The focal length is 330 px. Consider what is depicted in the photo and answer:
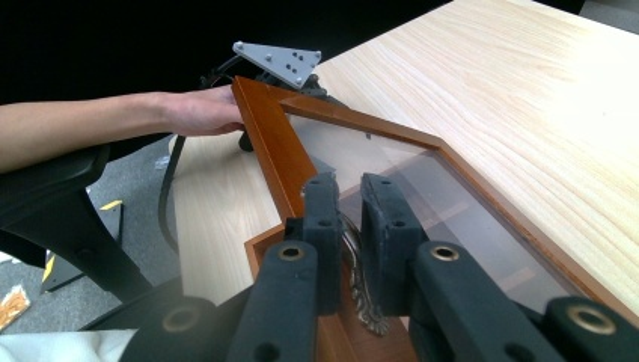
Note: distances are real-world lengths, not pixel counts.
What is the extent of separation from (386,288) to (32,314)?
1785mm

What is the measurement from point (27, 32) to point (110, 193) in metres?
1.26

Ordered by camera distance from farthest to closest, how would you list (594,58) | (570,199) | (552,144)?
(594,58) > (552,144) > (570,199)

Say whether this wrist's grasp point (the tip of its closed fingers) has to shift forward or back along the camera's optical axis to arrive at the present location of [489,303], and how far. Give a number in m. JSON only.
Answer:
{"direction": "back", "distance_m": 0.056}

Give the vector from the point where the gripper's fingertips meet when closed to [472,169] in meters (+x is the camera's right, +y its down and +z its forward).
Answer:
(0.139, -0.020, 0.200)

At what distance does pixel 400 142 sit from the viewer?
0.31 metres

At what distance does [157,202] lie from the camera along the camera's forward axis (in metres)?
1.55

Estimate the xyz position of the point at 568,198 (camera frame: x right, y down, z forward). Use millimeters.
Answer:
(225, 15, 291)

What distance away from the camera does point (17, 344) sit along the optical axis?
37.0cm

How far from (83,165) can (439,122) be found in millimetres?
419

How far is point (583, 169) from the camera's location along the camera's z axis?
0.30 m

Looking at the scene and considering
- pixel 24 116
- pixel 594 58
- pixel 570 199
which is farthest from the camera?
pixel 594 58

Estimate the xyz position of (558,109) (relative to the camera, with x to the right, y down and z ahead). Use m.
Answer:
(0.264, -0.080, 0.356)

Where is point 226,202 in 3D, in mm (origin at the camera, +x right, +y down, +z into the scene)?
(-113, 26, 407)

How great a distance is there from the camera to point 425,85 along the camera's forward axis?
44.4 centimetres

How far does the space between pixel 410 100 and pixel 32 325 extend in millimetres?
1660

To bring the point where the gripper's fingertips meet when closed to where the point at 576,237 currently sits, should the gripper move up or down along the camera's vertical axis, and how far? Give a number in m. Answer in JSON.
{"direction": "down", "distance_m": 0.038}

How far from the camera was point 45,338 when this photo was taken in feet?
1.25

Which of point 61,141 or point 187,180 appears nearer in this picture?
point 61,141

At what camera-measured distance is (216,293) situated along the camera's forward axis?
329 mm

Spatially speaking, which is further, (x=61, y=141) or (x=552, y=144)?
(x=61, y=141)

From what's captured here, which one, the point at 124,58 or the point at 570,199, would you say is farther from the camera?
the point at 124,58

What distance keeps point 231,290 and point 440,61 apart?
41.0 centimetres

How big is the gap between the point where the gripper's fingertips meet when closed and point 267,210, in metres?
0.28

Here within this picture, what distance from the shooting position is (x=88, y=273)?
1.665 feet

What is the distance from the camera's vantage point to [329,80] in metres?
0.51

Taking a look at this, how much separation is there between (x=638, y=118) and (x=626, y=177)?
0.263 ft
